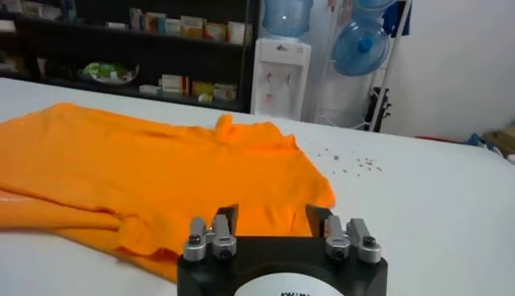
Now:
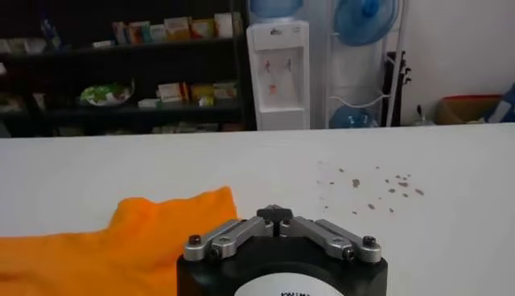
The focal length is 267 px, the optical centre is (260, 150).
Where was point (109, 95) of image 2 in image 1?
[113, 73]
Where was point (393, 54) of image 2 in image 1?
[379, 89]
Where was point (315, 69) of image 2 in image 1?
[309, 89]
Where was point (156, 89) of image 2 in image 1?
[159, 78]
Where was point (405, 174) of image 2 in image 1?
[370, 159]
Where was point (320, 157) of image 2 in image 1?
[311, 140]
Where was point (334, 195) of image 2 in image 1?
[318, 162]
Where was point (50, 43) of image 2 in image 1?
[65, 14]
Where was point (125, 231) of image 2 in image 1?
[163, 158]
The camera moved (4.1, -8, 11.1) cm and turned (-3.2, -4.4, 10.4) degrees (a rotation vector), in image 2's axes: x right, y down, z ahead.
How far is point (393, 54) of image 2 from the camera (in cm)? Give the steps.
In image 1: (379, 89)
Lens distortion: small
Without the rotation = (379, 89) rotated by (3.2, 4.4, -10.4) degrees = (391, 47)
Parallax in y = 47 - 54 = -7 px, too small to triangulate
Depth: about 147.0 cm
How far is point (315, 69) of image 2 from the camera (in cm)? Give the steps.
In image 1: (309, 89)
Lens distortion: small
Without the rotation = (309, 89) rotated by (3.2, 4.4, -10.4) degrees = (318, 62)
Parallax in y = 62 - 69 = -7 px, too small to triangulate
Depth: about 165.2 cm
